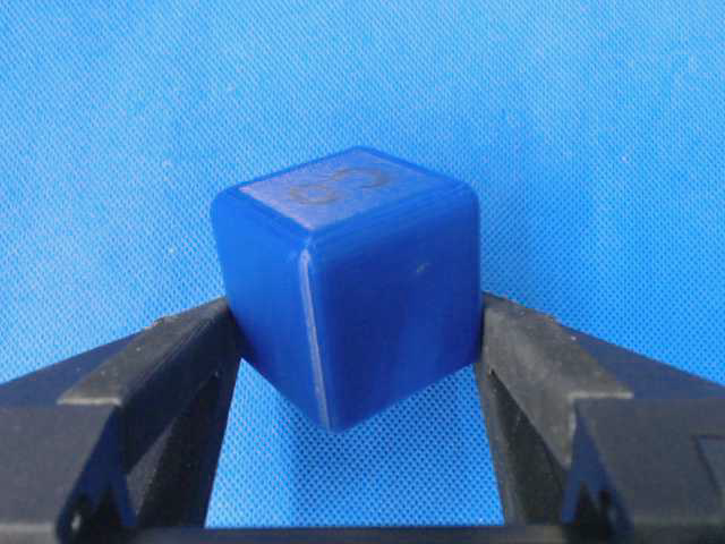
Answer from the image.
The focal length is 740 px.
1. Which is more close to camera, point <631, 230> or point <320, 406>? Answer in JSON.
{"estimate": "point <320, 406>"}
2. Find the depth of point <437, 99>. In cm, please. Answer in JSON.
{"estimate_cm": 19.4}
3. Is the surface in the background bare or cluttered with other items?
The background surface is bare.
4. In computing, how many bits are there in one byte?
Eight bits
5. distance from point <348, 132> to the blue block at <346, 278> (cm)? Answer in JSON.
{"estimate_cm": 9.5}
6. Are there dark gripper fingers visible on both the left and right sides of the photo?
Yes, there is a dark finger on each side.
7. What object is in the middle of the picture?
It is a cube-shaped block.
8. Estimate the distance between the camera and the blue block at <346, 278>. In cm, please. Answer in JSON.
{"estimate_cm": 10.4}
